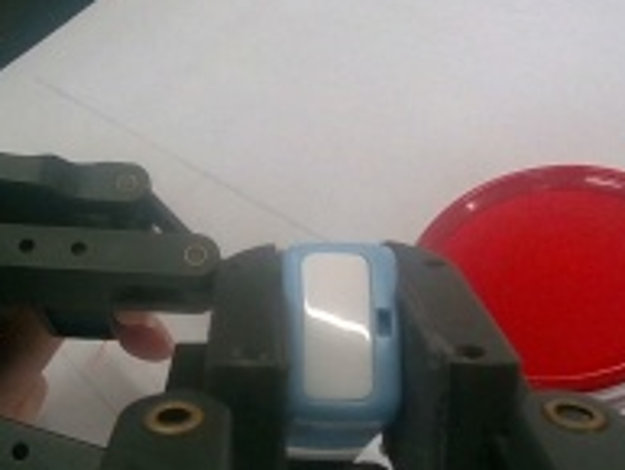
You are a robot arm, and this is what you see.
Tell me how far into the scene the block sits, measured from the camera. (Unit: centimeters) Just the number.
9.0
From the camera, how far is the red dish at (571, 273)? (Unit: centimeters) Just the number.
18.9
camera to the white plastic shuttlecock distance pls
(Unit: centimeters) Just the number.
No white plastic shuttlecock in this image
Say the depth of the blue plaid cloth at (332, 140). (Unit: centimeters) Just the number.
No blue plaid cloth in this image
